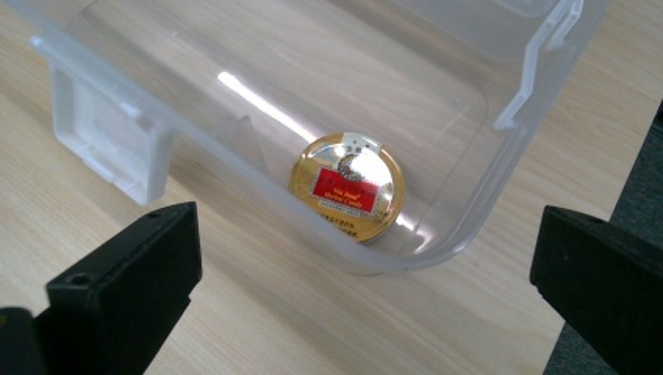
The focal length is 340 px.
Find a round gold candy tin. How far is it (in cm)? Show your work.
Pixel: (346, 178)
Edge pixels: (308, 147), (396, 214)
Size in the image = √((396 - 308)² + (214 - 147)²) = 111 px
Actual size ≈ 6.8 cm
Distance = focal length × actual size / size in the image = 340 × 6.8 / 111 = 20.8 cm
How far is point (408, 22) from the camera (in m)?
0.282
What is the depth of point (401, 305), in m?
0.209
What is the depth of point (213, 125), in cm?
24.3
